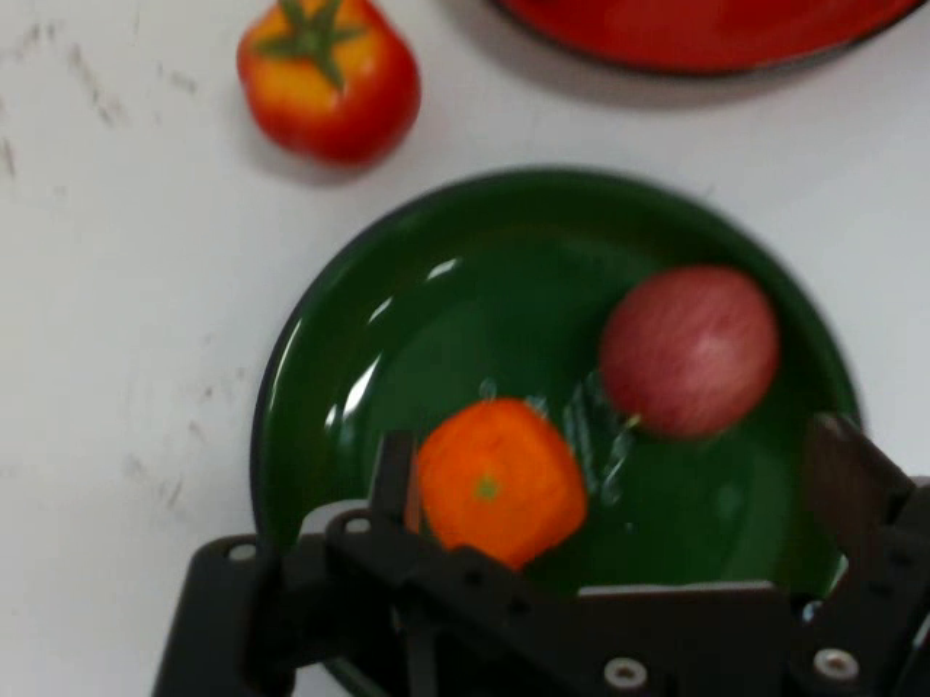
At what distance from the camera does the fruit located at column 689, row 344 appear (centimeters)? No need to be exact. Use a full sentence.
Relative to the camera, the fruit located at column 689, row 344 sits at a depth of 28 cm.
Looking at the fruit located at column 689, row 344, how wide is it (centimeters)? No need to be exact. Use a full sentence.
To fit around the fruit located at column 689, row 344, the fingers should spread 6 cm.
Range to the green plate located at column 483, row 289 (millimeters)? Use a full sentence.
In camera coordinates, the green plate located at column 483, row 289 has a depth of 353 mm.
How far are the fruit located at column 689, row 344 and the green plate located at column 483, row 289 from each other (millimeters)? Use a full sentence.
The distance of the fruit located at column 689, row 344 from the green plate located at column 483, row 289 is about 98 mm.
